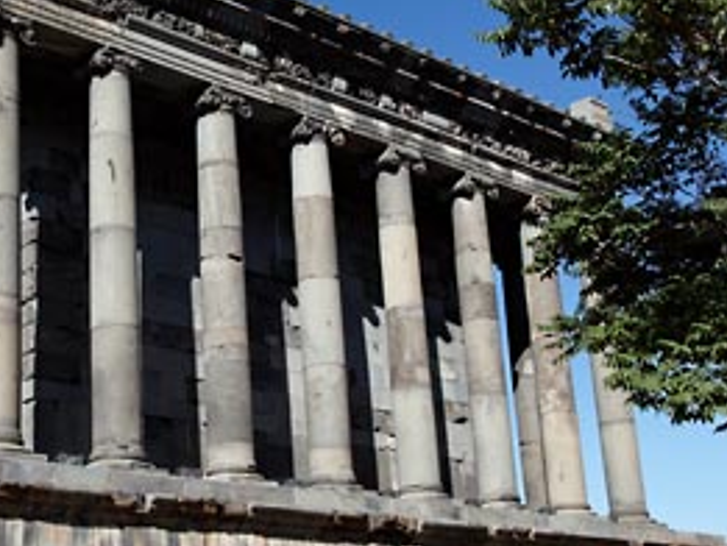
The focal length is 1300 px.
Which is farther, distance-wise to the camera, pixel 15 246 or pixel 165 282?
pixel 165 282

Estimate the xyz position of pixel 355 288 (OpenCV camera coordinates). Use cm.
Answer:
(-20, 33, 2752)

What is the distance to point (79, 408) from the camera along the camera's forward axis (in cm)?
2163

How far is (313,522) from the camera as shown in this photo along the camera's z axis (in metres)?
19.9

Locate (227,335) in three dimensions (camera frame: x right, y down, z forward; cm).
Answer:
(-216, 99, 2042)

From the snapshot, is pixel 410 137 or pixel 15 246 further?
pixel 410 137

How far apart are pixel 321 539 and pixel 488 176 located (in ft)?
33.8

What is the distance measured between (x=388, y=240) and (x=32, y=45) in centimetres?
781

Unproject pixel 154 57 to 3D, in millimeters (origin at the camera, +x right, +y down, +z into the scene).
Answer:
(-3484, -3609, 21542)

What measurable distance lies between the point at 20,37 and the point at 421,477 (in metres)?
9.96

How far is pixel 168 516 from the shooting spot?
59.1ft

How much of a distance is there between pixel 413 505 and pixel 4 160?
8.78m

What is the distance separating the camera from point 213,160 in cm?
2183

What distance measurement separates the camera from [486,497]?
24725 mm

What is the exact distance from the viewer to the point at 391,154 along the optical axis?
997 inches

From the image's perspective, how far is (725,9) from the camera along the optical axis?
12.7 metres

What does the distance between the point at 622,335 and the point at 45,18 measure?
10.7 m

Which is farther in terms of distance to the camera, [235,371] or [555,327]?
[235,371]

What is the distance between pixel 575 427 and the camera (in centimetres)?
2695

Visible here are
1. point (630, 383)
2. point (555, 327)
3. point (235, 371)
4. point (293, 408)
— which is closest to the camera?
point (630, 383)

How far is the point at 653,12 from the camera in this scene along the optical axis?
13702 millimetres

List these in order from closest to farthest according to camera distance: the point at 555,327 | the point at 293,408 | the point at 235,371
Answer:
the point at 555,327, the point at 235,371, the point at 293,408

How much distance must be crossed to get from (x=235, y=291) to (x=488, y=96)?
9511 millimetres
